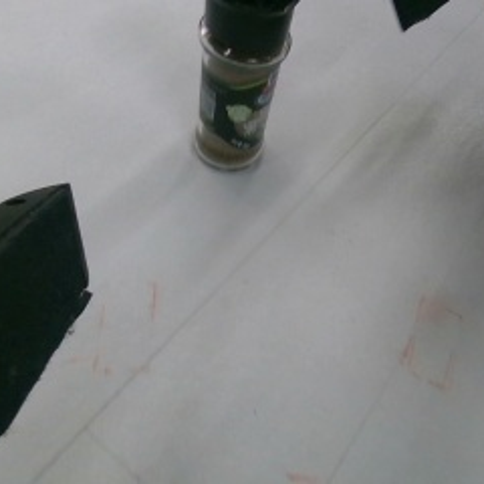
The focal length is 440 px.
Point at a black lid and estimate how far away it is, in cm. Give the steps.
Position in the image: (249, 25)
Endpoints: (208, 28), (287, 28)
Span in pixels = 287 - 208 = 79 px
Actual span ~ 3.3 cm
Depth = focal length * actual span / span in pixels = 440 * 3.3 / 79 = 18.4 cm
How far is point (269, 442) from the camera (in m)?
0.186
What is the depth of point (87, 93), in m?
0.264
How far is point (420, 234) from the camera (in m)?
0.258
